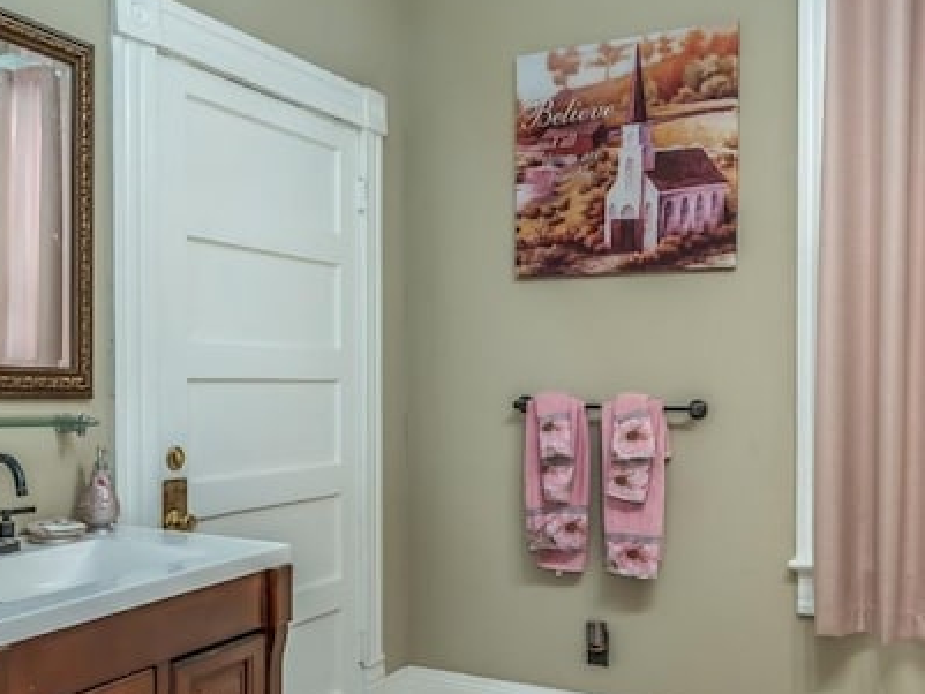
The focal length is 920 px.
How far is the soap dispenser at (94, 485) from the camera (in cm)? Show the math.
Opposite edges: (96, 451), (111, 527)
Real span ≈ 16.4 cm
Span in the image = √((111 − 96)² + (527 − 451)²) = 77 px
Distance from the camera = focal length × real span ÷ span in the image = 920 × 16.4 ÷ 77 = 195.9 cm
